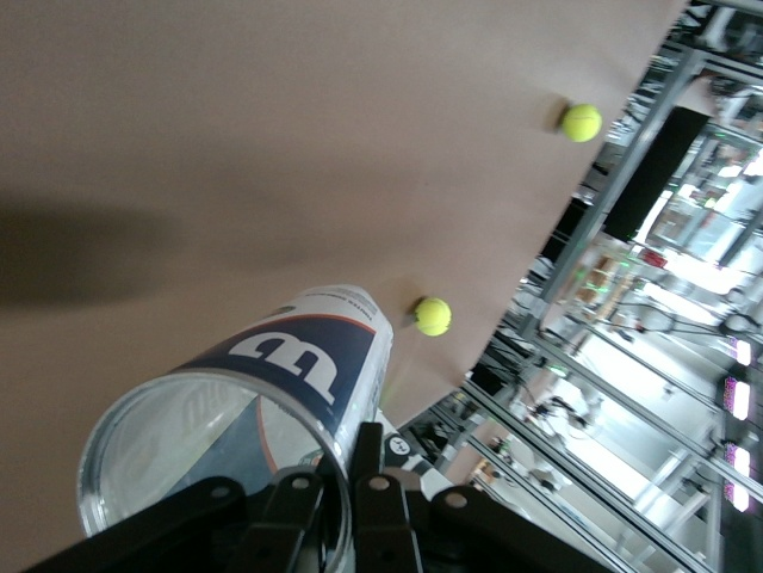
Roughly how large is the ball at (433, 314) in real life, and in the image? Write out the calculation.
Real size: about 6.8 cm
Opposite edges: (433, 297), (433, 336)
Size in pixels = 336 - 297 = 39 px
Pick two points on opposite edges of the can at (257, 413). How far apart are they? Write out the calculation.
Real size: about 7.2 cm
Opposite edges: (117, 401), (360, 422)
Size in pixels = sqrt((360 - 117)^2 + (422 - 401)^2) = 244 px
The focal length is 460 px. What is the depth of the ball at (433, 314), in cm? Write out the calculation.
Depth = focal length * real size / size in pixels = 460 * 6.8 / 39 = 80.2 cm
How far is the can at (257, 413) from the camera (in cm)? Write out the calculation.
Depth = focal length * real size / size in pixels = 460 * 7.2 / 244 = 13.6 cm
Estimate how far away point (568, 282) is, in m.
1.95
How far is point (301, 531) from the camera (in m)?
0.09
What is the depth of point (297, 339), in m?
0.16
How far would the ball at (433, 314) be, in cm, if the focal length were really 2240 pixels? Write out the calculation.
Depth = focal length * real size / size in pixels = 2240 * 6.8 / 39 = 390.6 cm
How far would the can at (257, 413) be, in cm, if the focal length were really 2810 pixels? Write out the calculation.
Depth = focal length * real size / size in pixels = 2810 * 7.2 / 244 = 82.9 cm
